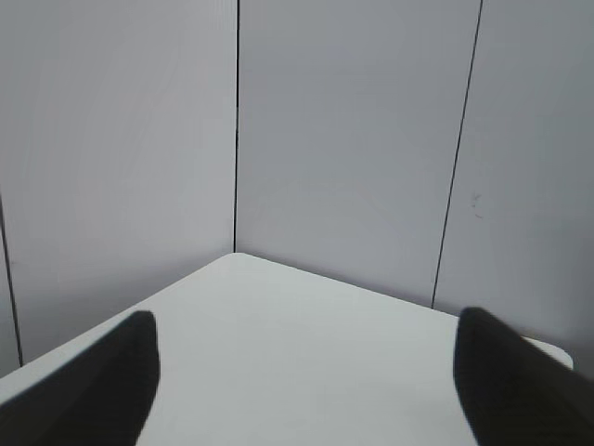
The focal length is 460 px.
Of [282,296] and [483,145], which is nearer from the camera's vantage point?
[483,145]

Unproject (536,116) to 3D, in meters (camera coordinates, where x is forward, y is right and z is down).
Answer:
(0.528, 0.275, -0.104)

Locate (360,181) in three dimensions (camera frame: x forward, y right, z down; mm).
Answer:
(657, 92, -38)

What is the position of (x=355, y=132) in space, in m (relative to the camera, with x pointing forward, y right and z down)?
(0.641, 0.083, -0.106)

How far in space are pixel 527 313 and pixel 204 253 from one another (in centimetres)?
48.7

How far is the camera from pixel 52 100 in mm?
512

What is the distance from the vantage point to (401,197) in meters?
0.63

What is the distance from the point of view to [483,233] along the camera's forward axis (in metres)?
0.59

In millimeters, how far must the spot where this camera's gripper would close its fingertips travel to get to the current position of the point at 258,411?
376

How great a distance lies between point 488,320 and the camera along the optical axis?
0.351ft

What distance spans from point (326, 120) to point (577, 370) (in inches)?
18.14

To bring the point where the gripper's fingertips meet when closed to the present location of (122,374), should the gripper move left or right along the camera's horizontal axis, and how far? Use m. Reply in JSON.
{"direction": "left", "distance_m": 0.040}

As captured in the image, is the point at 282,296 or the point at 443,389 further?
the point at 282,296

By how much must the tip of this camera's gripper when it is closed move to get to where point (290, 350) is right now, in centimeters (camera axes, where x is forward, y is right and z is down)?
(42.6, -1.1, 13.5)

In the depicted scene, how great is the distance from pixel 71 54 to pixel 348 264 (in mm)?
460

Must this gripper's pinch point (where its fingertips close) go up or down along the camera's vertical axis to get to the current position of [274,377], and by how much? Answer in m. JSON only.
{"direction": "down", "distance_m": 0.150}

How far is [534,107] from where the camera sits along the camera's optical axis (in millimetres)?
527

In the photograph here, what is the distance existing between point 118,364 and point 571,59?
55.6 centimetres

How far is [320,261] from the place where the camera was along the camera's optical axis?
2.384 ft

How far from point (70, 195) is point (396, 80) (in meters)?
0.43

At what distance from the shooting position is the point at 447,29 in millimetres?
550

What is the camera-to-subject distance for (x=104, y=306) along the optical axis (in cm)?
64.5

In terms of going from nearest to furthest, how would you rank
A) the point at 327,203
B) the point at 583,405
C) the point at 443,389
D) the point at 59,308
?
the point at 583,405, the point at 443,389, the point at 59,308, the point at 327,203

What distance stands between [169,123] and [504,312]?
1.720 feet

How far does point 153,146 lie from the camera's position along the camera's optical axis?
2.090 feet

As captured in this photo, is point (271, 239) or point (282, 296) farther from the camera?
point (271, 239)

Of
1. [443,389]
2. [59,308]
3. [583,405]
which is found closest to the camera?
[583,405]
